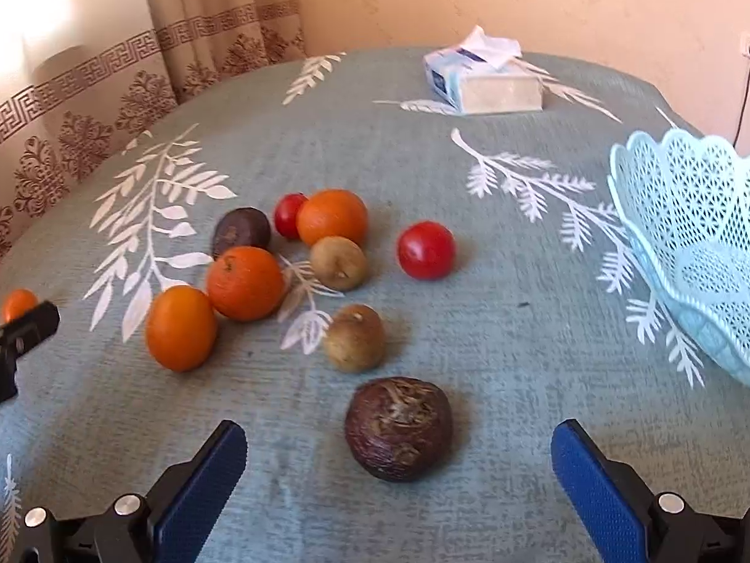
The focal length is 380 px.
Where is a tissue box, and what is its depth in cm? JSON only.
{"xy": [485, 78], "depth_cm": 29.9}
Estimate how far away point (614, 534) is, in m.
0.063
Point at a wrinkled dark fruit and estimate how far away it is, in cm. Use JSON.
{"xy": [397, 428], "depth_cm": 11.8}
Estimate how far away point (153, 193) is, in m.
0.304
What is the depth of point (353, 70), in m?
0.441
